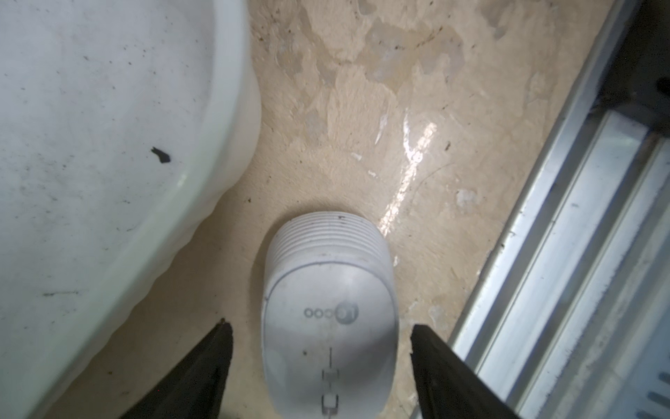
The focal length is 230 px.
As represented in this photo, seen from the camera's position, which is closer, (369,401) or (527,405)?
(369,401)

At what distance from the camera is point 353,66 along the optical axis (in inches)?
4.13

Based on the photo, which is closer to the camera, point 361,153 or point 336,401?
point 336,401

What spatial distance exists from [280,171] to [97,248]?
9.0 centimetres

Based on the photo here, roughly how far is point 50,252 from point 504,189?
0.702 feet

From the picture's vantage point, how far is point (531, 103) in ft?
0.357

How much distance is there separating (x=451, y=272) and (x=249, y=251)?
0.100 meters

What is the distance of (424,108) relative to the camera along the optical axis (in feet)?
0.353

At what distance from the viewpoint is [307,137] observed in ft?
0.353

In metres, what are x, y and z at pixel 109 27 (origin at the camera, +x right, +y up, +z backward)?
(-0.091, 0.069, -0.098)

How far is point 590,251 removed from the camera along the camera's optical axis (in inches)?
4.54

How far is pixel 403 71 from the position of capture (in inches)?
4.16

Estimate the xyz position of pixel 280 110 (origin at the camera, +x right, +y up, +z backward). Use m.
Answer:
(-0.021, 0.039, -0.106)

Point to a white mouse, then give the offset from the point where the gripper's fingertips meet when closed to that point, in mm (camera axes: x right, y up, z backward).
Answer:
(329,318), offset (1, 13, 14)

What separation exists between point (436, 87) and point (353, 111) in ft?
0.128

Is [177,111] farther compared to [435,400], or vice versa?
[177,111]

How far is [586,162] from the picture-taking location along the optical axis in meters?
0.111

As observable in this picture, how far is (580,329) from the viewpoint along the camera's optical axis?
118mm
